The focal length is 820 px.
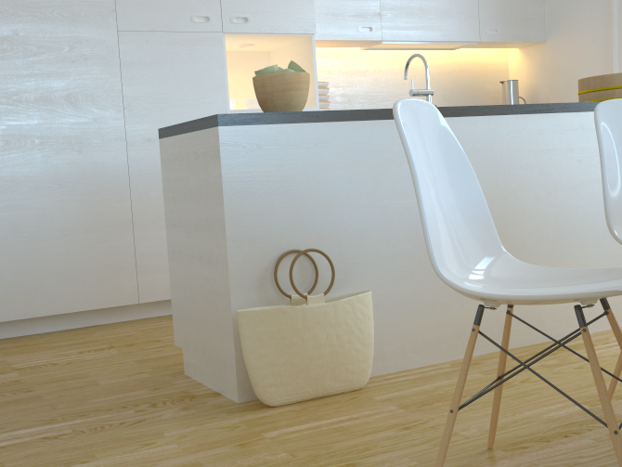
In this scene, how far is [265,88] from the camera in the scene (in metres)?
2.85

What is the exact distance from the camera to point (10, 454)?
2303mm

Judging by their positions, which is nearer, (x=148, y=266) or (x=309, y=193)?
(x=309, y=193)

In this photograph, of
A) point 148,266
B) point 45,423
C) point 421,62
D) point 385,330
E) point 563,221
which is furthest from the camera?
point 421,62

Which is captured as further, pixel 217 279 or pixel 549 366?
pixel 549 366

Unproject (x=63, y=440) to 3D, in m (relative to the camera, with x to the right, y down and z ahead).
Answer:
(-0.73, 0.61, 2.41)

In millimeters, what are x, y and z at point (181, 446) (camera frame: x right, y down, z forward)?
(-365, 599, 2301)

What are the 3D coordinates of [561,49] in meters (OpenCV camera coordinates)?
(1.75, -1.29, 5.86)

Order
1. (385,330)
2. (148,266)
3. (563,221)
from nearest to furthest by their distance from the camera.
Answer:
1. (385,330)
2. (563,221)
3. (148,266)

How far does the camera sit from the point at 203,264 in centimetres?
286

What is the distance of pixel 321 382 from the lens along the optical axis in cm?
269

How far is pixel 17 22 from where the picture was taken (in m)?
4.02

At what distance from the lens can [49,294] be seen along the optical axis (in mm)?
4145

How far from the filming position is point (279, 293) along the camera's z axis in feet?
9.07

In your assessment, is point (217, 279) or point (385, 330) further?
point (385, 330)

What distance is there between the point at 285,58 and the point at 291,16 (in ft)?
1.44

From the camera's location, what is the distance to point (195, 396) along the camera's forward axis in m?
2.81

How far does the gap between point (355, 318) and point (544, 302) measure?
1.14 m

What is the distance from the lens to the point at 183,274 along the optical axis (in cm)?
306

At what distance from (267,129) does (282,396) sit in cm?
87

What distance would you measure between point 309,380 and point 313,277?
1.19 feet

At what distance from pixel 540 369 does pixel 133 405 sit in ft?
4.64

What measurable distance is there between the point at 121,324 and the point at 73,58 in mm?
1414
